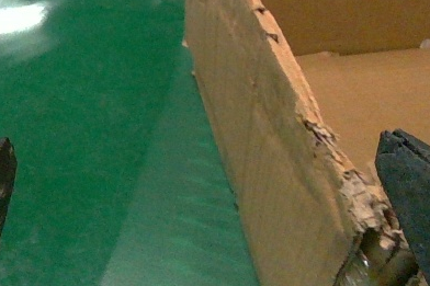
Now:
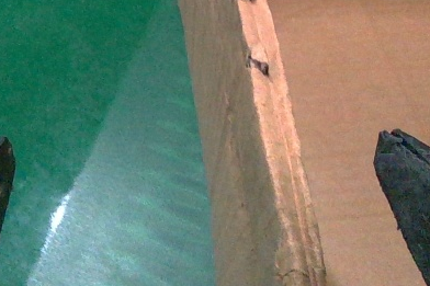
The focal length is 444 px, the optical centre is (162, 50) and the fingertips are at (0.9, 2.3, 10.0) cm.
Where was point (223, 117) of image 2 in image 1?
[249, 99]
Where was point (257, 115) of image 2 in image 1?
[277, 59]
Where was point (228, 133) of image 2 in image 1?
[255, 105]
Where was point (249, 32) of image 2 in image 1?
[263, 24]
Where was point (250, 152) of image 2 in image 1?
[277, 89]
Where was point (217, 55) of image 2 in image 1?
[241, 60]
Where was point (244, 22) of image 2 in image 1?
[259, 20]
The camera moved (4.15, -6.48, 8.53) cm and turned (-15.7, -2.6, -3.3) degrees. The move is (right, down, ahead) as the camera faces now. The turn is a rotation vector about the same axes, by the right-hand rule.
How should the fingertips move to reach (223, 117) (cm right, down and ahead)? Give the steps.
Match in image 1: (249, 99)
Lens distortion: small
Without the rotation = (249, 99) rotated by (15.7, 2.6, 3.3) degrees = (271, -18)
Parallax in y = -18 - 117 = -135 px
Pixels from centre = -18 - 50 = -68 px
Depth = (focal length * move down - pixels from centre * move ahead) / parallax = (444 * (-6.48) - (-68) * 8.53) / (-135) = (-2877.12 - (-580.04)) / (-135) = -2297.08 / (-135) = 17.0 cm
Right of the camera = (x - centre x) * depth / focal length = (223 - 162) * 17.0 / 444 = 2.3 cm
Down from the camera = (y - centre y) * depth / focal length = (117 - 50) * 17.0 / 444 = 2.6 cm
From the fingertips = (right, down, depth) - fingertips = (2.3, 2.6, 17.0) - (0.9, 2.3, 10.0) = (1.4, 0.3, 7.0) cm
Between the fingers? no
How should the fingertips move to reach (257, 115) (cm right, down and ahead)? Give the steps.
Match in image 1: (277, 59)
Lens distortion: small
Without the rotation = (277, 59) rotated by (15.7, 2.6, 3.3) degrees = (306, -58)
Parallax in y = -58 - 115 = -173 px
Pixels from centre = -58 - 50 = -108 px
Depth = (focal length * move down - pixels from centre * move ahead) / parallax = (444 * (-6.48) - (-108) * 8.53) / (-173) = (-2877.12 - (-921.24)) / (-173) = -1955.88 / (-173) = 11.3 cm
Right of the camera = (x - centre x) * depth / focal length = (257 - 162) * 11.3 / 444 = 2.4 cm
Down from the camera = (y - centre y) * depth / focal length = (115 - 50) * 11.3 / 444 = 1.7 cm
From the fingertips = (right, down, depth) - fingertips = (2.4, 1.7, 11.3) - (0.9, 2.3, 10.0) = (1.5, -0.6, 1.3) cm
Between the fingers? maybe
